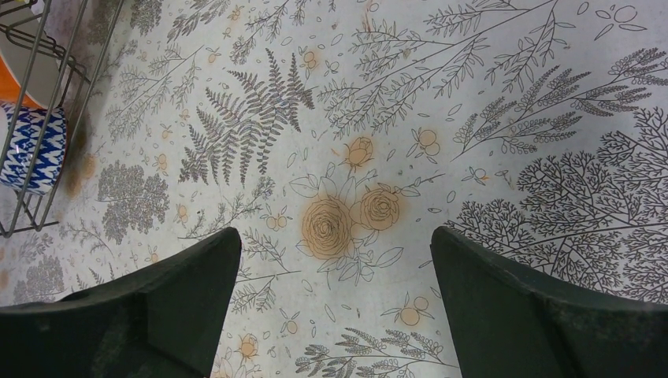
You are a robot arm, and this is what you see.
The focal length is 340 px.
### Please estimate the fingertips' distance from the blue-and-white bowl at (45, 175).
0.386 m.

